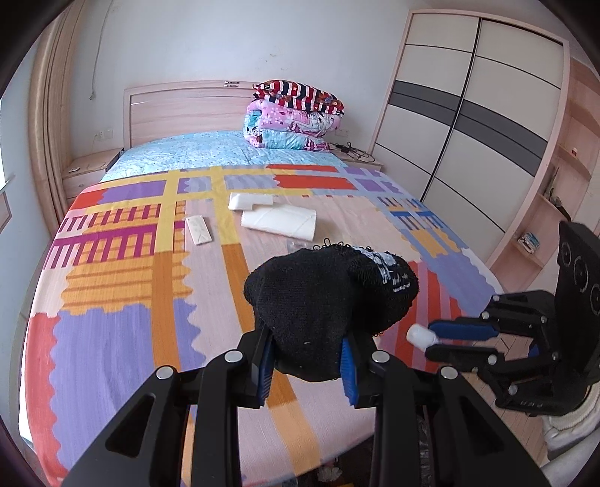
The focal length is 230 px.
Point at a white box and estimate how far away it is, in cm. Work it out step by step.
Location: (249, 201)
Edge pixels: (228, 202), (273, 202)
Span in pixels = 273 - 228 = 45 px
Actual span ≈ 6.0 cm
Distance = focal length * actual span / span in pixels = 230 * 6.0 / 45 = 30.7 cm
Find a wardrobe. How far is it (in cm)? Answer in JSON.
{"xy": [469, 124], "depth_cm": 125.0}
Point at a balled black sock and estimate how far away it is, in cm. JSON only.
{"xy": [326, 304], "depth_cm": 9.2}
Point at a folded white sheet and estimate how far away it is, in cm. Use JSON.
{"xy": [279, 221], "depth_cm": 29.8}
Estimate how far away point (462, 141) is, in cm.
135.6
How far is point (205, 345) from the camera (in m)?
0.179
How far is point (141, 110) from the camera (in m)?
1.162
